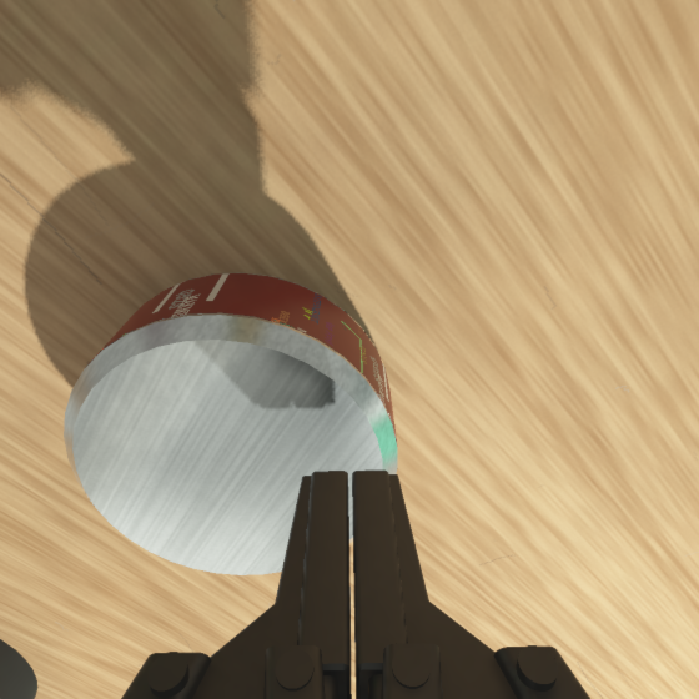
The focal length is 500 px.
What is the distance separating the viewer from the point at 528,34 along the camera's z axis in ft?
0.362

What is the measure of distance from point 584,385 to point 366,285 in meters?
0.076

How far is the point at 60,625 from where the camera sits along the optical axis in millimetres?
213

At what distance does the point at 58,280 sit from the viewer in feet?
0.452

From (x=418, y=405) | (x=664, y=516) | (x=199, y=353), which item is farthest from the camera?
(x=664, y=516)

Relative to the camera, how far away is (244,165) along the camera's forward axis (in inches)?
4.86

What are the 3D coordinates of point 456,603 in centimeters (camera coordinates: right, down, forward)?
(4.4, 10.5, 20.6)

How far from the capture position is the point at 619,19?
0.358 feet

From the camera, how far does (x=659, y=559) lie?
0.634ft

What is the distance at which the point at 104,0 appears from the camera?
10.7 cm

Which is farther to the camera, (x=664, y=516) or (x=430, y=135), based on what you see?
(x=664, y=516)

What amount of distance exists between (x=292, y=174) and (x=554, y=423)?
11.2cm

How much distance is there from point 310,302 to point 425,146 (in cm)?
4.7

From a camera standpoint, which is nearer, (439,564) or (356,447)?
(356,447)

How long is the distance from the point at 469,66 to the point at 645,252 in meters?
0.068

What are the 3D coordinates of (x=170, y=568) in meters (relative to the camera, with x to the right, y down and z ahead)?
(-0.070, 0.086, 0.195)

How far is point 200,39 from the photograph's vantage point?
11.1 cm
